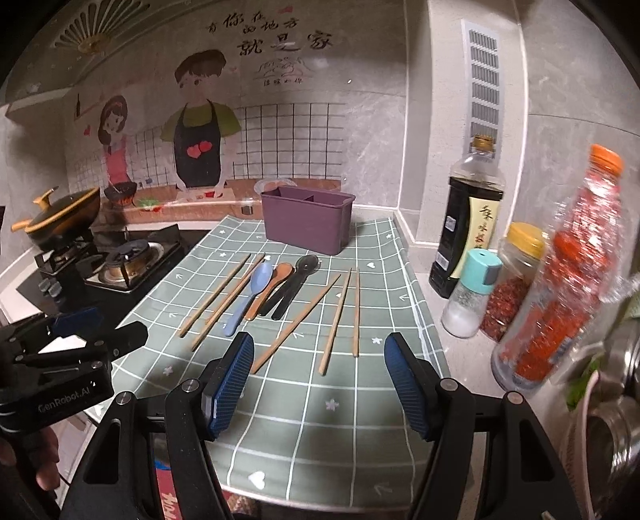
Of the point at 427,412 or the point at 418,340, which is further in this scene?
the point at 418,340

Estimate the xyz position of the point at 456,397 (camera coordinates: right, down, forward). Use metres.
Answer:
(0.046, 0.042, 0.065)

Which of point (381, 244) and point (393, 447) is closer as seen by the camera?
point (393, 447)

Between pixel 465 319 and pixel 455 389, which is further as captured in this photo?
pixel 465 319

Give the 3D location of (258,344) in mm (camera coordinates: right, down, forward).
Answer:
(-75, 90, 292)

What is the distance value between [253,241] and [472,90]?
1.779ft

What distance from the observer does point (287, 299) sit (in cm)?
36.7

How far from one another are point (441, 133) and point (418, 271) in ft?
0.832

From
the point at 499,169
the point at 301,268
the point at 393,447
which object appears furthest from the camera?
the point at 301,268

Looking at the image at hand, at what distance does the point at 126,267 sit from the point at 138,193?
0.416 m

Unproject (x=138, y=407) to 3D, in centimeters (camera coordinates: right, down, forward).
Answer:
(-6.6, 4.9, 6.2)

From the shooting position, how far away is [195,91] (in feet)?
1.522

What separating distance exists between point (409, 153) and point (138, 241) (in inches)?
26.17

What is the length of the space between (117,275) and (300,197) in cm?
44.6

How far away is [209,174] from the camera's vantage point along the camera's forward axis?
0.596 metres

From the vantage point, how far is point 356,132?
505 millimetres

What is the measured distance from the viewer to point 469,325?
283 mm

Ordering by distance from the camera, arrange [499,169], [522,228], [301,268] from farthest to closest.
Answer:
1. [301,268]
2. [499,169]
3. [522,228]

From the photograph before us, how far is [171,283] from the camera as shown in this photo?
1.273 feet

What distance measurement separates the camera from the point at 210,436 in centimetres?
6.0

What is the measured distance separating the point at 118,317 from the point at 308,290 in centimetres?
33.2

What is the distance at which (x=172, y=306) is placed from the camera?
34.4 centimetres

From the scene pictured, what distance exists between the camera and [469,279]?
26.5 centimetres
